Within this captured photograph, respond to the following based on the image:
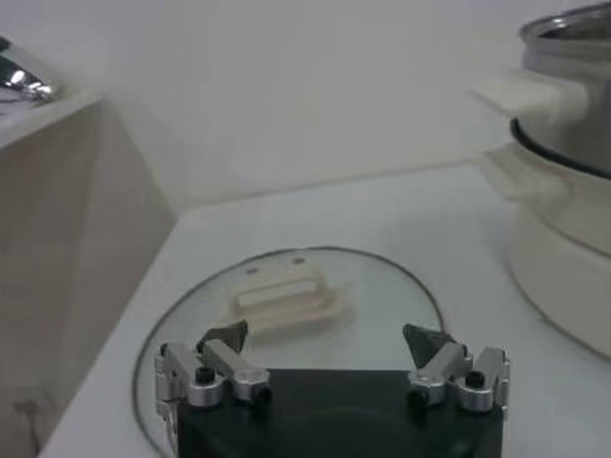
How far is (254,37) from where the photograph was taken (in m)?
0.559

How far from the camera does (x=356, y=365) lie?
0.335 meters

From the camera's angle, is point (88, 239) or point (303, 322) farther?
point (88, 239)

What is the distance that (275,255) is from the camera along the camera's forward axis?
491mm

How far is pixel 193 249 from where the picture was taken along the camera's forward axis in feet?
1.806

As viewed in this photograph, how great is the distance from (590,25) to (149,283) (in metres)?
0.525

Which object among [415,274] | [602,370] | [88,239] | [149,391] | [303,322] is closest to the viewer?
[602,370]

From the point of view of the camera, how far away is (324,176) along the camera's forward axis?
2.137 ft

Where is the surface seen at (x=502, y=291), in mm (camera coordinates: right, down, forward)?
(184, 59, 379)

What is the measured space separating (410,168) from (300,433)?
0.561m

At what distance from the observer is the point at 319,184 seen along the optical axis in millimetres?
653

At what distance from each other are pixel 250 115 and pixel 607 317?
49.9cm

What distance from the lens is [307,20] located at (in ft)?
1.793

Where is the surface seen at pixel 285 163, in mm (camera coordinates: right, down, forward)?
(-31, -102, 645)

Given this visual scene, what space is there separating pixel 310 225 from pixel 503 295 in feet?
0.845

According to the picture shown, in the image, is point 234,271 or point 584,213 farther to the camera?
point 234,271

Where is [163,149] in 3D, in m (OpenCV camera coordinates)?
(-0.221, -0.123, 0.641)

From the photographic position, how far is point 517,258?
0.372 metres

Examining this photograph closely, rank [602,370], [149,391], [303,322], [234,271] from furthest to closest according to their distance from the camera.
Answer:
[234,271] > [303,322] > [149,391] > [602,370]

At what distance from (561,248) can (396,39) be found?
381 millimetres

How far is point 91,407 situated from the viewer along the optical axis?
349mm

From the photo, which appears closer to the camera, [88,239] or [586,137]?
[586,137]

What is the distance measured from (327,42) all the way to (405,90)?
0.128 m
